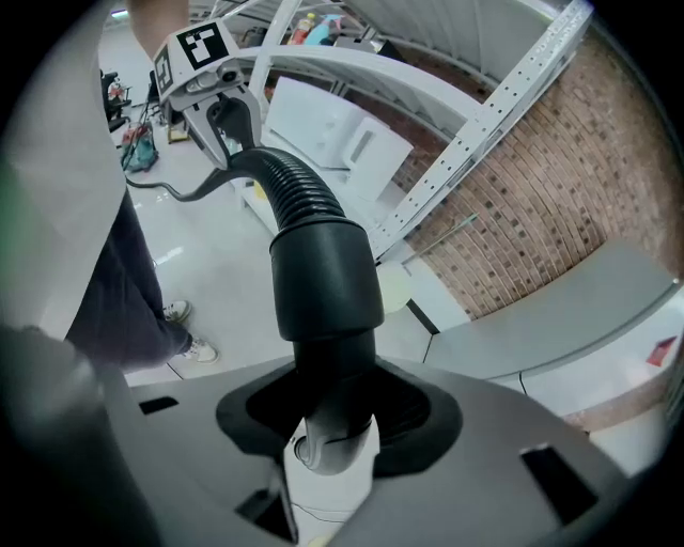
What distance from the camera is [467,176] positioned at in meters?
0.669

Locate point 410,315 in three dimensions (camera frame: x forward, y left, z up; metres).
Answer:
(1.218, -0.549, -0.318)

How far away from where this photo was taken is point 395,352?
99.7 cm

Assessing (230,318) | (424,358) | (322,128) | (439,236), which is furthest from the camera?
(424,358)

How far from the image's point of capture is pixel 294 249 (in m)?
0.082

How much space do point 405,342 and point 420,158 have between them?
121.0 cm

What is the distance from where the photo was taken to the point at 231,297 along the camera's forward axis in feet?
2.421

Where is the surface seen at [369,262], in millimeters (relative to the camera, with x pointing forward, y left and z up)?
(93, -16, 8)

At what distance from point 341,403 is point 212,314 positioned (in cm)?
86.5

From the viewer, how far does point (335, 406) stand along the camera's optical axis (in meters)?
0.081

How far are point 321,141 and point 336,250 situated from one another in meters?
0.603

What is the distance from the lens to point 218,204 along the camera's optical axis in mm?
946

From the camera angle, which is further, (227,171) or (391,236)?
(391,236)

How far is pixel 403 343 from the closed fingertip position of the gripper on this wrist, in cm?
113.1

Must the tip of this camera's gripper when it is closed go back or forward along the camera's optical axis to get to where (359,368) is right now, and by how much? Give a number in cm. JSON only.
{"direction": "back", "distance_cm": 2.3}

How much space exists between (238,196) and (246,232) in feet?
0.936

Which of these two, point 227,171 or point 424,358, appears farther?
point 424,358

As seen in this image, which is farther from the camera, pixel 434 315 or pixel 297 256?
pixel 434 315

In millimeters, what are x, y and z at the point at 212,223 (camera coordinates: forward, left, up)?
(863, 853, 343)

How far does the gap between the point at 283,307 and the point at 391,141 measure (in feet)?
1.822

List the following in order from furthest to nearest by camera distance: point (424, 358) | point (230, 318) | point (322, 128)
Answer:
point (424, 358) → point (230, 318) → point (322, 128)

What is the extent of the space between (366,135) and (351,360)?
0.577 metres

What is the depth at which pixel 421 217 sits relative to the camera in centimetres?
72.4

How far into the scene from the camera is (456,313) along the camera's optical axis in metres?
1.042

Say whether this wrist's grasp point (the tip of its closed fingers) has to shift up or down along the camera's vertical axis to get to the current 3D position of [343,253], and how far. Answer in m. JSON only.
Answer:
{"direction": "up", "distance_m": 0.065}

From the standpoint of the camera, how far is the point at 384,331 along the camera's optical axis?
104.0cm

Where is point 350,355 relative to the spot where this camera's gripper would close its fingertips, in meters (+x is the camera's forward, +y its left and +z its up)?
(-0.026, -0.011, 0.011)
